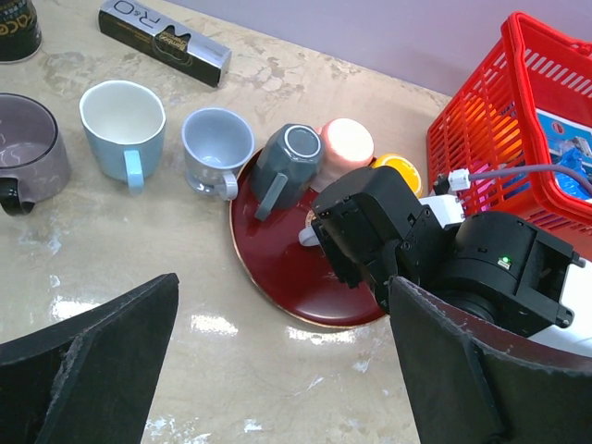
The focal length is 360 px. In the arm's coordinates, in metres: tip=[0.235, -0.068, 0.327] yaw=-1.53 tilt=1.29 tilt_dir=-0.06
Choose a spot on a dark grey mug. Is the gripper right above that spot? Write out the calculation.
Dark grey mug: pixel (290, 157)
Going straight down, the gripper lands at: (203, 354)
Error right in the picture ≈ 0.068 m
Error up in the picture ≈ 0.212 m
Picture right, in the arm's axes = (cos(yaw), sin(yaw)) = (cos(-1.53), sin(-1.53)) = (0.041, -0.999)
Picture up, in the arm's axes = (-sin(yaw), cos(yaw)) = (0.999, 0.041)
Move = error right · picture right + error up · picture up = 0.068 · (0.041, -0.999) + 0.212 · (0.999, 0.041) = (0.215, -0.059) m
Target = tip + move = (0.235, -0.068) + (0.215, -0.059) = (0.450, -0.127) m
Distance to move = √(0.215² + (-0.059)²) = 0.223 m
Lined up (within 0.02 m)? 0.223 ≥ 0.02, so no
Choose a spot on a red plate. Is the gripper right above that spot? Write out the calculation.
Red plate: pixel (292, 273)
Going straight down, the gripper lands at: (203, 354)
Error right in the picture ≈ 0.107 m
Error up in the picture ≈ 0.108 m
Picture right, in the arm's axes = (cos(yaw), sin(yaw)) = (cos(-1.53), sin(-1.53)) = (0.041, -0.999)
Picture up, in the arm's axes = (-sin(yaw), cos(yaw)) = (0.999, 0.041)
Move = error right · picture right + error up · picture up = 0.107 · (0.041, -0.999) + 0.108 · (0.999, 0.041) = (0.112, -0.102) m
Target = tip + move = (0.235, -0.068) + (0.112, -0.102) = (0.347, -0.170) m
Distance to move = √(0.112² + (-0.102)²) = 0.151 m
Lined up (within 0.02 m)? 0.151 ≥ 0.02, so no
